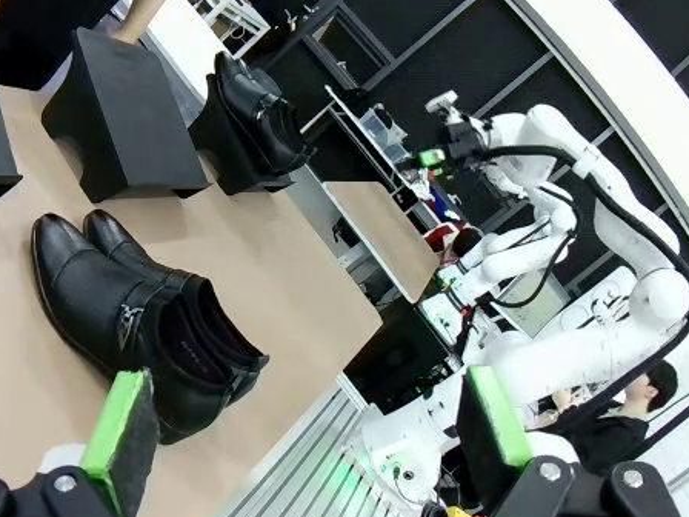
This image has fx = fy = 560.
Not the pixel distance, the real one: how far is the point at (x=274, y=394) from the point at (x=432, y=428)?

It's about 465 millimetres.

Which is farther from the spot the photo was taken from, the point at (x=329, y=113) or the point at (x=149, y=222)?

The more distant is the point at (x=329, y=113).

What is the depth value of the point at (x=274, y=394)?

It's roughly 736 millimetres from the lens.

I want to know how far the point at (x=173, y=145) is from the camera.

About 787 millimetres.

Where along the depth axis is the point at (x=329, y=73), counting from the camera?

Close to 4431 millimetres.

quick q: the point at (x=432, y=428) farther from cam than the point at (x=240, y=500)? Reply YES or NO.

YES.

